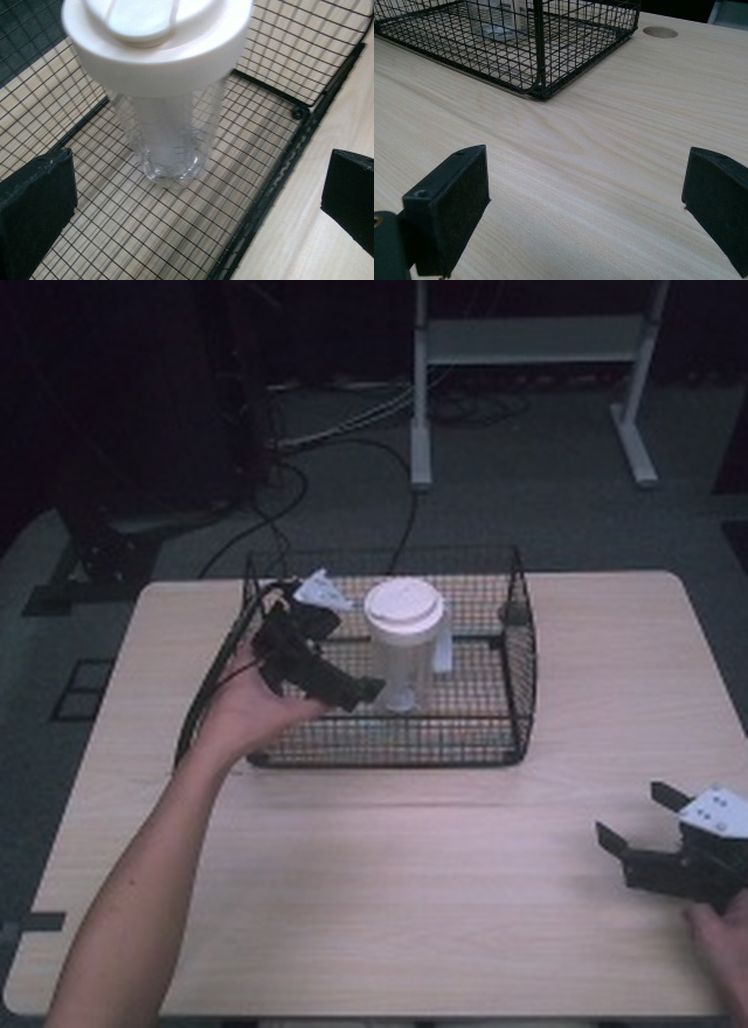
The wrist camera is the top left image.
- Tell which is farther away: the wide white lid at (157, 46) or the surface at (349, 147).
= surface at (349, 147)
- Which one is less deep in the scene, the surface at (335, 137) or the surface at (86, 23)?
= surface at (86, 23)
- The surface at (134, 112) and the wide white lid at (157, 46): distance, in metres?
= 0.043
- Which sits further from the lens, the surface at (356, 96) or the surface at (120, 82)?
= surface at (356, 96)
- need distance the surface at (356, 96) to the surface at (349, 147)
(in metres)
= 0.072
- i need the depth for the surface at (134, 112)
(in metres)
= 0.126
- What distance separates the surface at (46, 106) from the camera, in metres?
= 0.300
